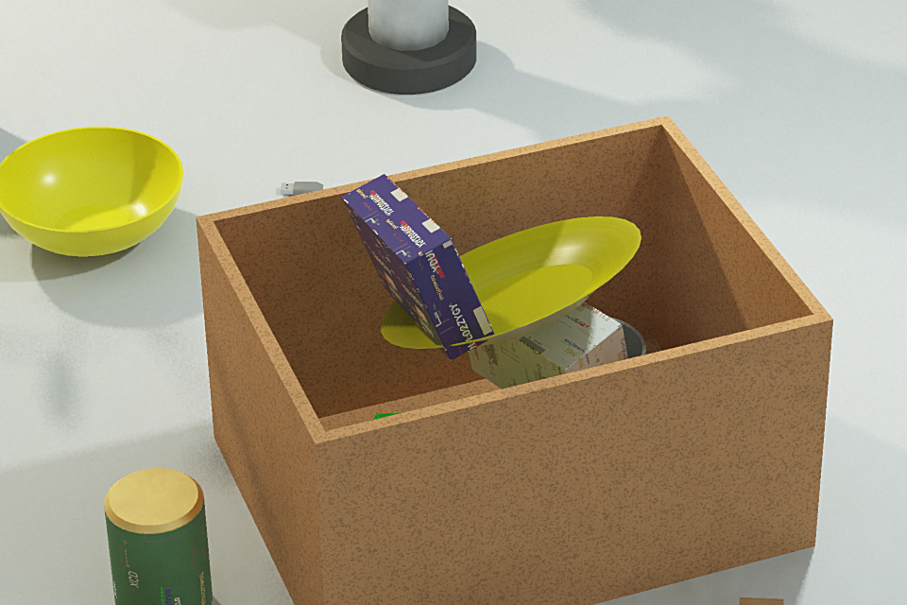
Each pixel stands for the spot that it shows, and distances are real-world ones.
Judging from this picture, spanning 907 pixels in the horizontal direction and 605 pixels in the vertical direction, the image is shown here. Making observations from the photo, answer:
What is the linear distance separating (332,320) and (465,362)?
0.14 metres

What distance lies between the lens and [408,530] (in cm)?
204.7

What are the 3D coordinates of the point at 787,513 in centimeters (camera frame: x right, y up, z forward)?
(25.7, -16.2, 217.7)

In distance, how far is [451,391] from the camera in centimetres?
236.8

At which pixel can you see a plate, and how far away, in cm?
(533, 277), 220.2 cm

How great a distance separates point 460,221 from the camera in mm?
2278

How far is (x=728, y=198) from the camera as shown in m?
2.21

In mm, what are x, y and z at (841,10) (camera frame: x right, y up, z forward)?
(393, 295, 2870)

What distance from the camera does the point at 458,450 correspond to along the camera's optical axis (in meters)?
2.02

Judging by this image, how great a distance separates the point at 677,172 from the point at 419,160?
431 mm

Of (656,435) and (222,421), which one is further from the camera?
(222,421)

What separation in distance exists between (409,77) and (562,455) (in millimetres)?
763

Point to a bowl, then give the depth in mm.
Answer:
[90, 189], 2609 mm

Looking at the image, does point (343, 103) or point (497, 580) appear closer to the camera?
point (497, 580)

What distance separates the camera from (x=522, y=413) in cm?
202.2

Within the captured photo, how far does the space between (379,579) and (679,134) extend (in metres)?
0.47

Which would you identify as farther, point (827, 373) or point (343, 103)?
point (343, 103)

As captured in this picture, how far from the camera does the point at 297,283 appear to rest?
2255mm

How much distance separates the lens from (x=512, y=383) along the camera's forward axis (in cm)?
223.2
